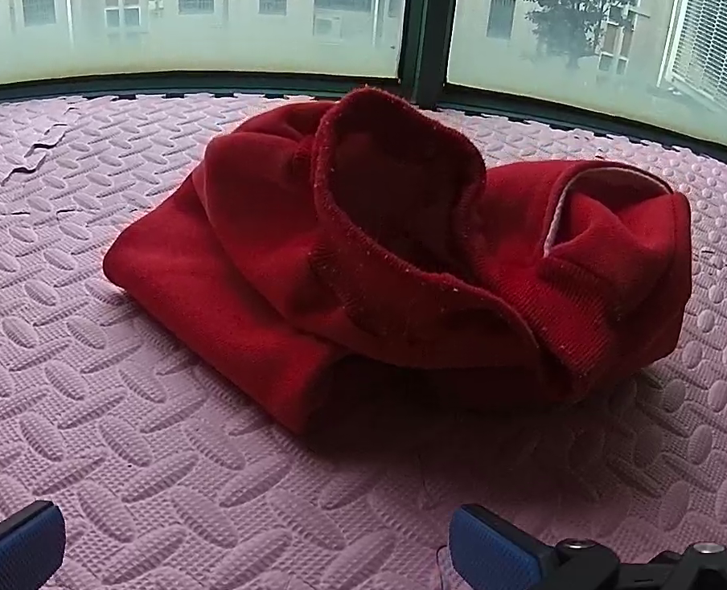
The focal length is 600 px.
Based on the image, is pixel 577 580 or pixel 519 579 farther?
pixel 519 579

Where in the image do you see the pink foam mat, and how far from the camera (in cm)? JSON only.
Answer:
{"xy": [111, 425], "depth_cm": 23.6}

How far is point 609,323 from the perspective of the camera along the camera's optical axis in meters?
0.219

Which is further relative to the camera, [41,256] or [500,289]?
[41,256]

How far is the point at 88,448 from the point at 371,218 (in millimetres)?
149

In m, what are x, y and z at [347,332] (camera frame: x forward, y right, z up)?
(0.227, -0.006, -0.014)

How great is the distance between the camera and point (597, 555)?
0.292 feet

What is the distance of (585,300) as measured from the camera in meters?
0.223

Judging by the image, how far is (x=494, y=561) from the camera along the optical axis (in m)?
0.115

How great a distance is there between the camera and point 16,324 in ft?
0.927

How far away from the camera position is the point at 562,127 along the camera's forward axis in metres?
0.701

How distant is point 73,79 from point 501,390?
642mm

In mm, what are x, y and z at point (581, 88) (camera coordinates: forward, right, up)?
(727, 295, 275)

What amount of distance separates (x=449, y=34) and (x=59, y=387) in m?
0.591

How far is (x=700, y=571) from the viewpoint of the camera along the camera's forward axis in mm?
80

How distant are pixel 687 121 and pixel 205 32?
66.7cm

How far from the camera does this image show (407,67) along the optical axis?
0.674 meters

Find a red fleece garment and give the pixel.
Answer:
(400,256)

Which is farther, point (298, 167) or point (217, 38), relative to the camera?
point (217, 38)
